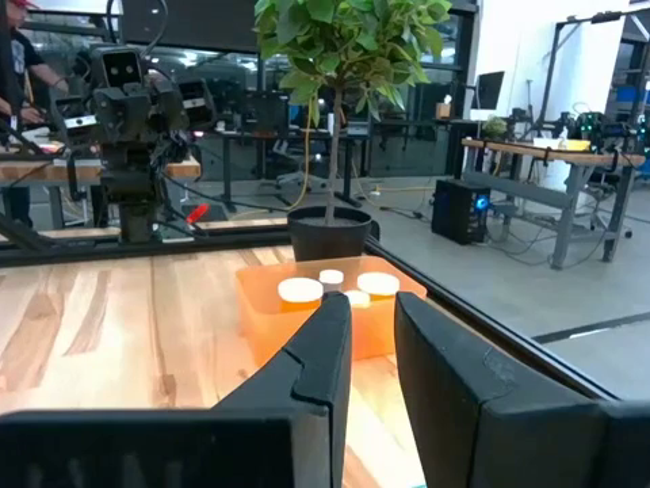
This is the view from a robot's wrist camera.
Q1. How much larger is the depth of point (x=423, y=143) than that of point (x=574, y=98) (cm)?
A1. ~163 centimeters.

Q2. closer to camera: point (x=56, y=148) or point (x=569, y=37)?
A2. Point (x=56, y=148).

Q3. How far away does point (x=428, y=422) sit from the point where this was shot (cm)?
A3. ~8 centimeters.

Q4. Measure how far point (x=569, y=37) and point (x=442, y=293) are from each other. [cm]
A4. ~404 centimeters.

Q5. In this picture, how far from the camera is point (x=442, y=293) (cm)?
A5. ~58 centimeters.

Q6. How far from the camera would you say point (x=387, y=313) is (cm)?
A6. ~44 centimeters.

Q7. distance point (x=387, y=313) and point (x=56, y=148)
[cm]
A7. ~166 centimeters.

